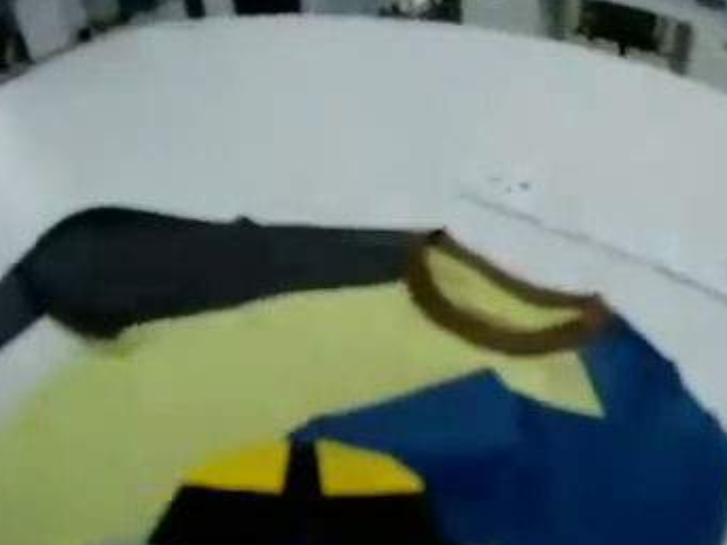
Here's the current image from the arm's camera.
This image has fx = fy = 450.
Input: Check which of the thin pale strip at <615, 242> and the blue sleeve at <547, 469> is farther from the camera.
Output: the thin pale strip
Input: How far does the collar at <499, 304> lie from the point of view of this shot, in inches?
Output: ~10.3 inches
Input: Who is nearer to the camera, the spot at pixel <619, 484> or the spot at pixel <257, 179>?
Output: the spot at pixel <619, 484>
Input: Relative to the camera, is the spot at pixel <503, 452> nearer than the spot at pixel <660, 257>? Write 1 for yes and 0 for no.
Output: 1
